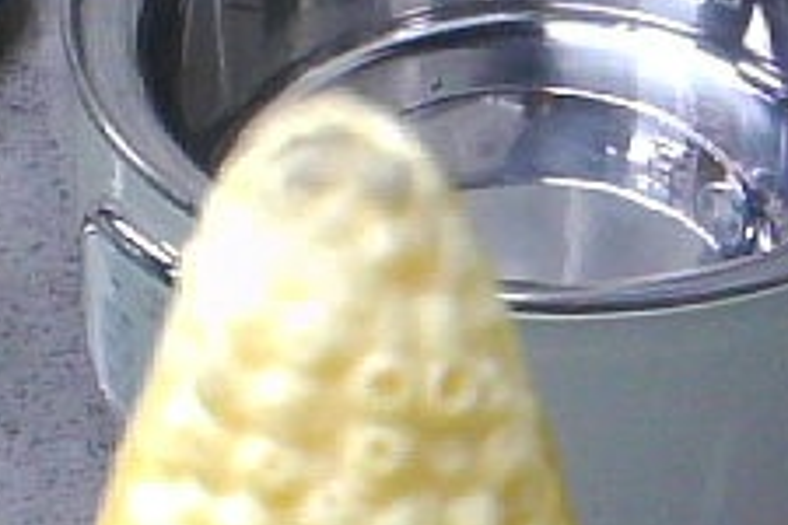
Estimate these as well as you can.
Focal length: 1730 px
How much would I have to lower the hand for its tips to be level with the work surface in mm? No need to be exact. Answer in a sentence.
The drop is 270mm.

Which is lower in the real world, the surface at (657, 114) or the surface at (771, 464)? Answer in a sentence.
The surface at (657, 114) is lower.

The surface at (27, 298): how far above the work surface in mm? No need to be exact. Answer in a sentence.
It's 0mm up.

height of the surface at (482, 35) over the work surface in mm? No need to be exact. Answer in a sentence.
Its height is 52mm.

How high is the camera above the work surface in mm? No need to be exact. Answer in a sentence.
The camera is at 376mm.

